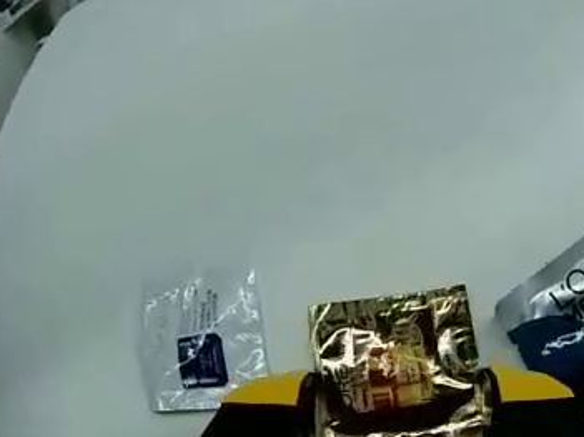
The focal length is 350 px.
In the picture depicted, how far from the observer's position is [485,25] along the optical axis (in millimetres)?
213

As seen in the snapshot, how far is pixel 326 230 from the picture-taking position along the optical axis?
6.20 inches

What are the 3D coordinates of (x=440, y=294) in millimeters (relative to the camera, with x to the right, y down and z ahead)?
(58, 31, 129)

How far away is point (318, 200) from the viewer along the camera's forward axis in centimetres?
16.7

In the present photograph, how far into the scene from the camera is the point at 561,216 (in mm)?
128

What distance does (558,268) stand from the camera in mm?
117

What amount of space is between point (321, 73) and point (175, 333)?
0.571 feet

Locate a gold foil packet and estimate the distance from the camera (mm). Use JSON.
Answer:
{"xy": [391, 369], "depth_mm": 120}

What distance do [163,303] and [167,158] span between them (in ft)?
0.303

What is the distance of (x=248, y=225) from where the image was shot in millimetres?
170

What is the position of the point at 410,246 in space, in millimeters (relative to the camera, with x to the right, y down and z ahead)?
(50, 12, 143)

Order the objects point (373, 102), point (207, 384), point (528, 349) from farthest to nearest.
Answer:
point (373, 102)
point (207, 384)
point (528, 349)

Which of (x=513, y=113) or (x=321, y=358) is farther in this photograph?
(x=513, y=113)

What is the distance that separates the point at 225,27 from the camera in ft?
0.944

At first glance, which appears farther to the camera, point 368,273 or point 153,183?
point 153,183

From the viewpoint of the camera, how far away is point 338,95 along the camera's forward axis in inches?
7.91

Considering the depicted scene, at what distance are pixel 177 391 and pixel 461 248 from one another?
0.141m
